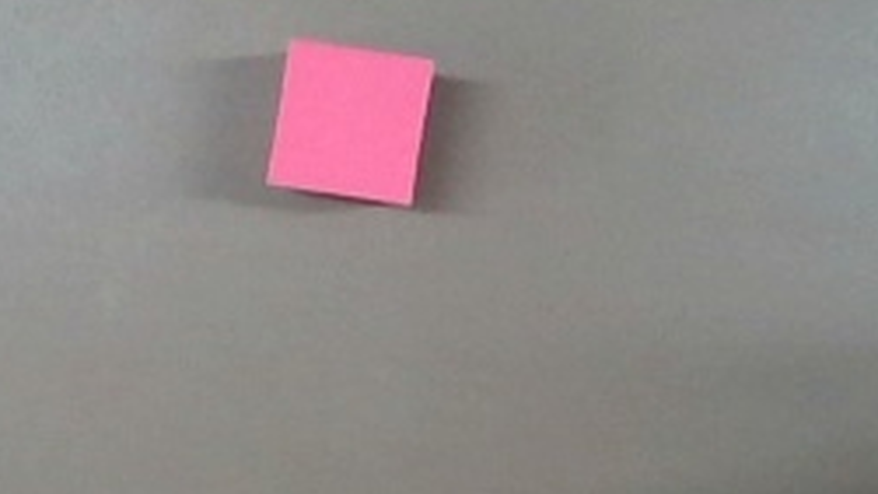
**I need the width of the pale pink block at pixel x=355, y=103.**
Roughly 0.059 m.

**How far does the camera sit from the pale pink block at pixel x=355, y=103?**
Roughly 0.553 m.

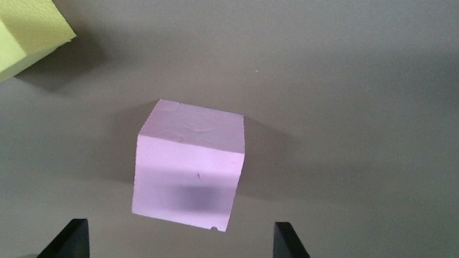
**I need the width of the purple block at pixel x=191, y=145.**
Roughly 0.059 m.

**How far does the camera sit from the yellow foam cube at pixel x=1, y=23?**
Roughly 0.158 m.

